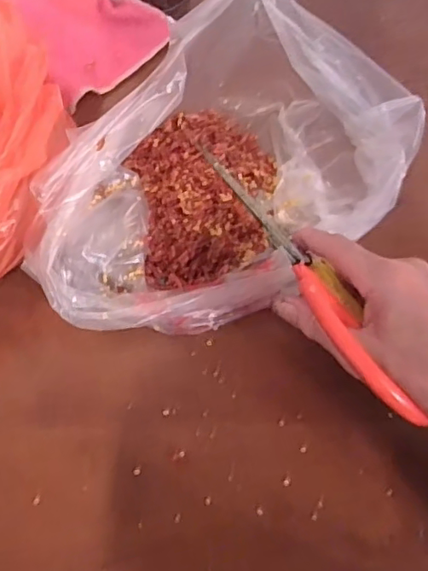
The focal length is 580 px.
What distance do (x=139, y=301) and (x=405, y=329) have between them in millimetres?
170

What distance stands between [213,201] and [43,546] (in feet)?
0.816

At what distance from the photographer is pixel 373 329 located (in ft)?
1.074

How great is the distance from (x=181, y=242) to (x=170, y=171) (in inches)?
2.31

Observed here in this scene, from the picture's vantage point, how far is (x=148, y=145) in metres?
0.449

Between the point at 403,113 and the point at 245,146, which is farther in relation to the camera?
the point at 245,146

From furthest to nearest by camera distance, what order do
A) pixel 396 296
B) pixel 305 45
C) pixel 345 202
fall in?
pixel 345 202, pixel 305 45, pixel 396 296

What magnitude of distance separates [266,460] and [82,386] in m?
0.126

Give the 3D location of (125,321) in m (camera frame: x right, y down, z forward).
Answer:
(-0.061, 0.024, 0.390)

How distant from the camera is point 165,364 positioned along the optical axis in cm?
40.0

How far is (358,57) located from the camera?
401 mm

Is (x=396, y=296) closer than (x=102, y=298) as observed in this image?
Yes

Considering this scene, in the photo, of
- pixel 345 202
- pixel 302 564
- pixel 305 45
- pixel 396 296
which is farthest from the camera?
pixel 345 202

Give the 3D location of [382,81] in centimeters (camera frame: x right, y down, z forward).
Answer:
(11.4, -14.1, 40.3)

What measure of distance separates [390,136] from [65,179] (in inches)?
8.75

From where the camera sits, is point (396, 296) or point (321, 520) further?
point (321, 520)

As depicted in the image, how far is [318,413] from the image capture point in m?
0.395

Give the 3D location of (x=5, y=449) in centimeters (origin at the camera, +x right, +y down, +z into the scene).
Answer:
(-13.2, 10.2, 35.8)

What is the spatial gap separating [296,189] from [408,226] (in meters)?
0.136

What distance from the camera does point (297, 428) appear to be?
1.285ft

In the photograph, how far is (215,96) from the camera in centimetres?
48.3

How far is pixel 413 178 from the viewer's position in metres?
0.548

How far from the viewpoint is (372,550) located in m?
0.364
